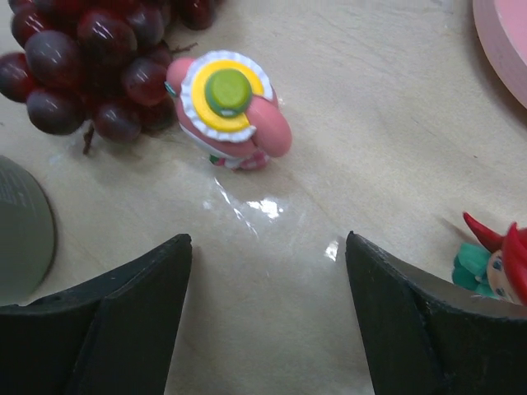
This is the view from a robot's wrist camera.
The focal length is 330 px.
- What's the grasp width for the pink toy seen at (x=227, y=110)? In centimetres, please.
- about 3.8 cm
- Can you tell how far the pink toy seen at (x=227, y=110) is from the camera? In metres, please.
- about 0.112 m
